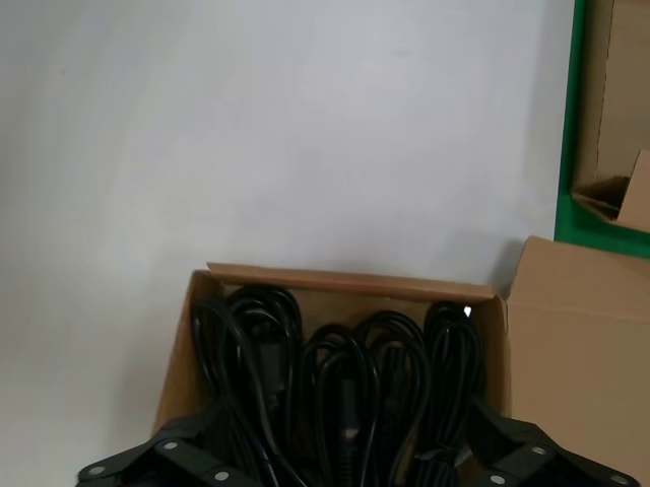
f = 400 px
Q1. From where the camera sits, does the point at (216,343) lie nearer than the point at (392,189)?
A1. yes

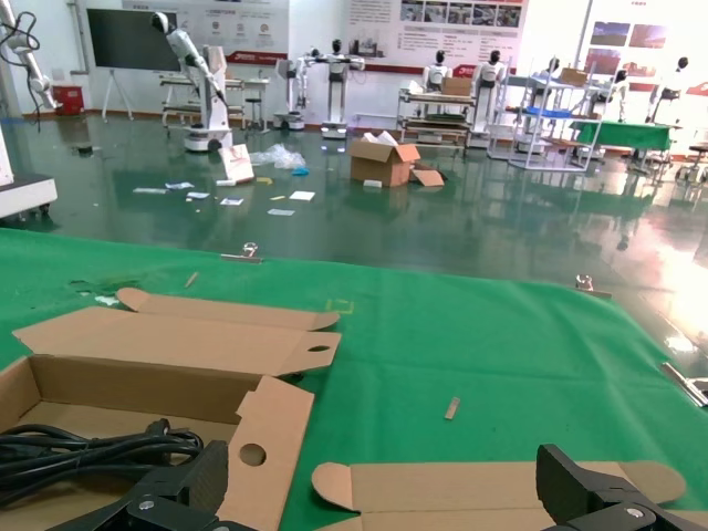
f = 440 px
Q2. From where the camera sits, does the point at (676,320) lie nearer than the point at (603,31)?
A2. yes

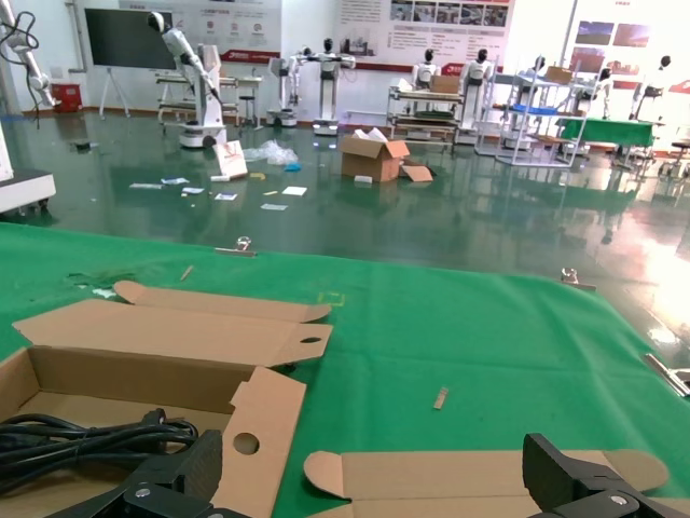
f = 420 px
Q3. From where the camera sits, does the point at (70,105) lie nearer than the point at (161,227)?
A3. no

